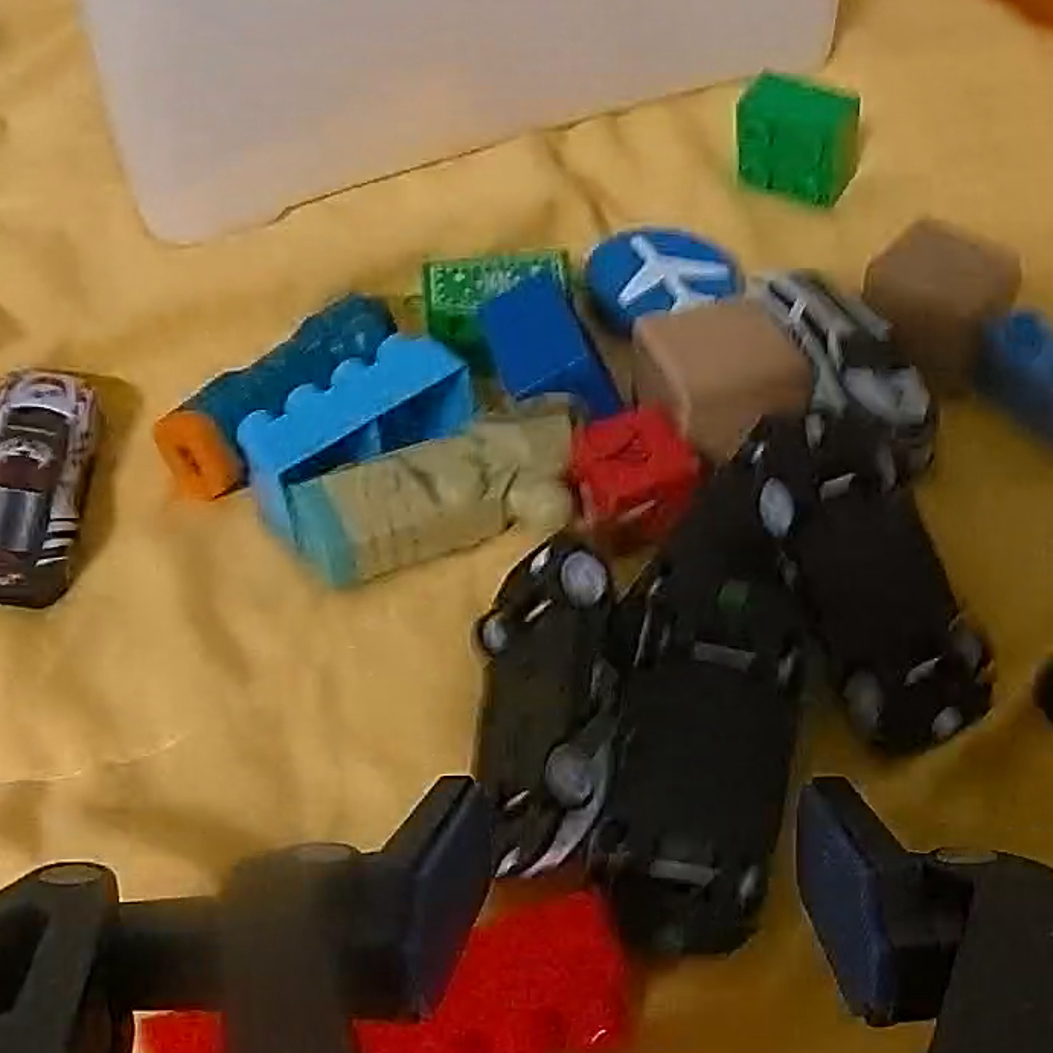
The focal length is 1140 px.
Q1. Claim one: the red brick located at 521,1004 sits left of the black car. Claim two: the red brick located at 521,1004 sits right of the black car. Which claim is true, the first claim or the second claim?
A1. the first claim

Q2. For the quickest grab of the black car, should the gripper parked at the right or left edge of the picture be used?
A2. right

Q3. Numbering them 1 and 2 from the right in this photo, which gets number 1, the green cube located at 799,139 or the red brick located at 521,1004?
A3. the green cube

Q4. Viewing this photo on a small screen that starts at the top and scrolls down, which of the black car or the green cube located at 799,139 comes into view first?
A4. the green cube

